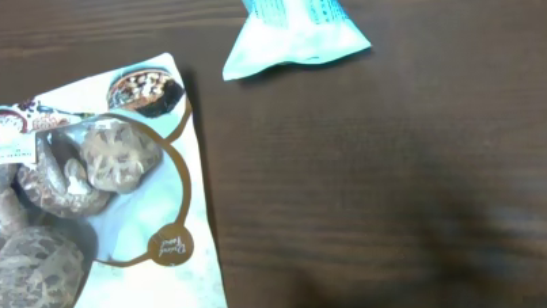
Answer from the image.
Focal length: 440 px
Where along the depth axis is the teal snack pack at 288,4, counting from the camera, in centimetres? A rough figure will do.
Maybe 27 centimetres.
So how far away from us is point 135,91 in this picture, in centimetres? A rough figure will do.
About 28 centimetres from the camera.
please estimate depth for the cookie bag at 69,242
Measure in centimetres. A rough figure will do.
Depth: 23 centimetres.
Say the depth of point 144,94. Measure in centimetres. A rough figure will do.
Maybe 28 centimetres.
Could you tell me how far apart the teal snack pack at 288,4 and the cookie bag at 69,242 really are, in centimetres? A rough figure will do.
Just about 18 centimetres.
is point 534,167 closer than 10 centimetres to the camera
No.
